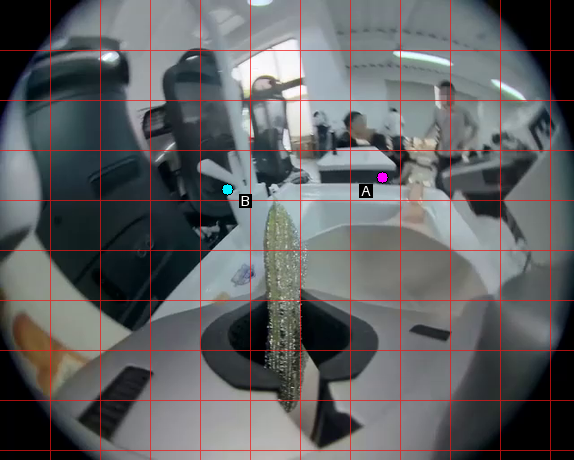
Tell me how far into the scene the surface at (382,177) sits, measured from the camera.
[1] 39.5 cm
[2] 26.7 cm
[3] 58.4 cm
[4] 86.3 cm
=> 3
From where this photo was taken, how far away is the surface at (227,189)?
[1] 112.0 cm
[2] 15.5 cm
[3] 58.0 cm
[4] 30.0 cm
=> 3
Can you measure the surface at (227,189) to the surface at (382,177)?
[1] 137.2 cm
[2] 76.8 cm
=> 2
